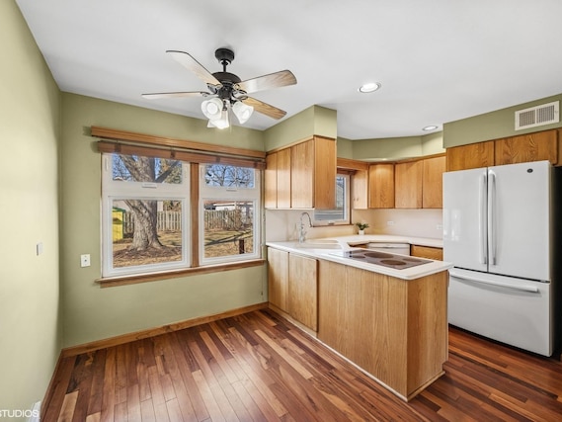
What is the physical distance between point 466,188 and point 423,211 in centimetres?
147

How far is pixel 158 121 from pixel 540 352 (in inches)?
172

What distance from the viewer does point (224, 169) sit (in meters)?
3.28

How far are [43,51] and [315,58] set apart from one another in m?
1.94

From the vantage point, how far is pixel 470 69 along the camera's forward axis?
2.02 m

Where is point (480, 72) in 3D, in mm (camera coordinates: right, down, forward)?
(1589, -1102, 2061)

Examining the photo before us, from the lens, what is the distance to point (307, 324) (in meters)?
2.73

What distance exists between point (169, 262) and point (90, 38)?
219cm

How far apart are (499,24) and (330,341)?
2.67 metres

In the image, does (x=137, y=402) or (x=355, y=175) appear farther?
(x=355, y=175)

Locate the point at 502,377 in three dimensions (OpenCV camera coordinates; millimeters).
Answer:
(1803, 1355, 2113)

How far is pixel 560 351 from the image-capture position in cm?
245

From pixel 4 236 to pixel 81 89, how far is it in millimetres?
1734

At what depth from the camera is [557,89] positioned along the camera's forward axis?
7.66 ft

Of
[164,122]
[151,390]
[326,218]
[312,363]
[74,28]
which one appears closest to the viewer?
[74,28]

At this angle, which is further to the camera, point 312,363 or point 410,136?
point 410,136

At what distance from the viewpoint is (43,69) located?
5.96 feet

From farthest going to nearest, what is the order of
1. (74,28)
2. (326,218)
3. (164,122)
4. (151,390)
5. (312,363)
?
1. (326,218)
2. (164,122)
3. (312,363)
4. (151,390)
5. (74,28)

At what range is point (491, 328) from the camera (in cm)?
263

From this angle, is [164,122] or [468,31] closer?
[468,31]

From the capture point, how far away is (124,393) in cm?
187

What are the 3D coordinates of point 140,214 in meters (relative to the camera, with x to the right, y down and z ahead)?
(-1.57, 0.05, 2.78)

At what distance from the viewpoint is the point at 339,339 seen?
7.74ft
